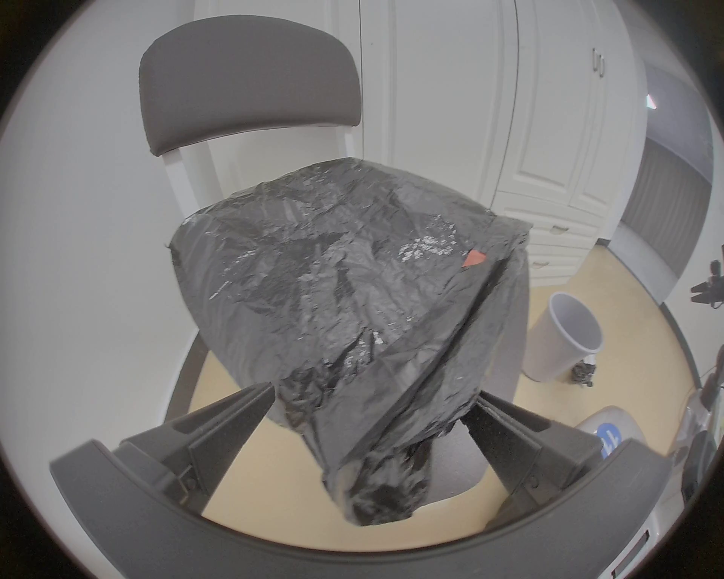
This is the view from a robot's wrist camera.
Checking: how far is the spot at pixel 324,167 from my camera right now? A rough figure will do. -> ~28 cm.
Checking: how far is the spot at pixel 447,132 from my camera right now? A rough figure will do. -> ~38 cm.
Checking: how far is the spot at pixel 407,178 from my camera right now? A rough figure will do. -> ~29 cm.
Checking: how far is the spot at pixel 272,193 from my camera right now? A rough figure will do. -> ~23 cm.
Checking: how far is the spot at pixel 227,382 from my camera right now? A rough figure will do. -> ~54 cm.
Checking: how far is the spot at pixel 414,115 from my camera right now? A rough figure will do. -> ~35 cm.
how far away is the spot at pixel 208,183 from the camera in this shot
A rough figure will do. -> ~41 cm.
How far is the spot at pixel 407,178 located from the spot at pixel 324,167? A rough figure will do. -> ~13 cm.
